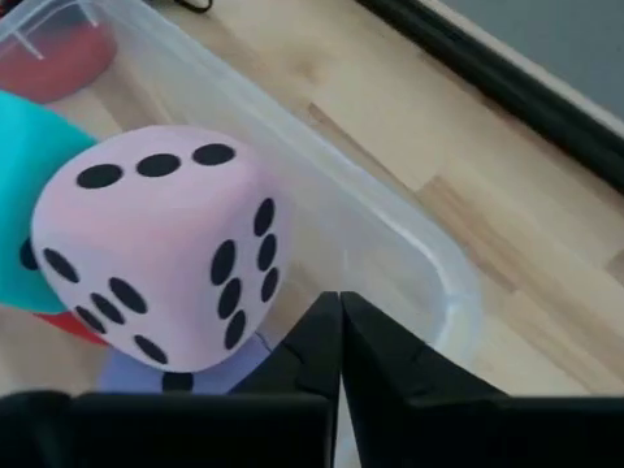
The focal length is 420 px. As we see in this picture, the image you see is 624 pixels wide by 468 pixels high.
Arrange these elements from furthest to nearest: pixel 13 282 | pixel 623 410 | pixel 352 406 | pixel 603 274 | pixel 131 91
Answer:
pixel 131 91 > pixel 603 274 > pixel 13 282 > pixel 352 406 > pixel 623 410

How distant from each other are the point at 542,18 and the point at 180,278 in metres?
0.36

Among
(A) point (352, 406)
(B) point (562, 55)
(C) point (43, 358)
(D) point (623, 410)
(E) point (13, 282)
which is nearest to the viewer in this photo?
(D) point (623, 410)

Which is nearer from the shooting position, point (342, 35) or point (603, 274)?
point (603, 274)

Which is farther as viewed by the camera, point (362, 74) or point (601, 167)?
point (362, 74)

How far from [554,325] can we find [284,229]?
18.9cm

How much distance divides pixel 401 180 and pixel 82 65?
0.981ft

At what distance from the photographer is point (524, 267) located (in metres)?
0.28

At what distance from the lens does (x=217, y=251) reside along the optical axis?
5.65 inches

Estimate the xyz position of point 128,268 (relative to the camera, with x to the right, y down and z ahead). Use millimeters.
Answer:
(-61, 11, 138)

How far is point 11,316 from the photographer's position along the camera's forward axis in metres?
0.31

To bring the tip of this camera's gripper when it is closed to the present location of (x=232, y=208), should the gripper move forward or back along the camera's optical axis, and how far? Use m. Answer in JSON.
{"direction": "forward", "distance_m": 0.038}

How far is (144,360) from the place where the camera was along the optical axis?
0.18 m

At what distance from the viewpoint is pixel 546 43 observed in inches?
13.10

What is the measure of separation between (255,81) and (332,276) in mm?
181

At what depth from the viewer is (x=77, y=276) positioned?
15.2 centimetres

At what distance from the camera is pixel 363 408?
80 mm

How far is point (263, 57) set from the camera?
0.36 metres

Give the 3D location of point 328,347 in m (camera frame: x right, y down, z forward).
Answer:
(0.003, 0.020, 0.073)

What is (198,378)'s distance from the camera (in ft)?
0.65

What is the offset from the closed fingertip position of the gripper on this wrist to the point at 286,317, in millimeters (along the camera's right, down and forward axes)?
(-25, 38, 178)

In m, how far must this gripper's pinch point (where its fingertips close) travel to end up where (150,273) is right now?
0.07

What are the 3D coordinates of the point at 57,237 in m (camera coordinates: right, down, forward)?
(-0.089, 0.001, 0.144)

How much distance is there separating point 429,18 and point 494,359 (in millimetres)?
259

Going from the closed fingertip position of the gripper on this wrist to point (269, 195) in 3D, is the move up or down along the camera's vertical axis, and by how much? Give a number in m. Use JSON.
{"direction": "up", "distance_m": 0.034}

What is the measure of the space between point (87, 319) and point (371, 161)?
0.22 meters

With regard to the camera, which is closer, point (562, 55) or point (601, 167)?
point (601, 167)
